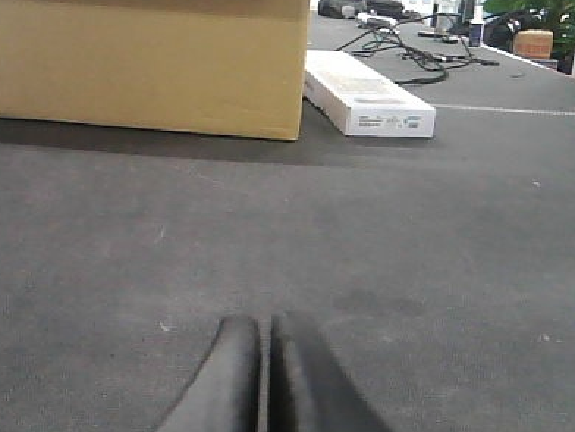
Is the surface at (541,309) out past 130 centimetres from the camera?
No.
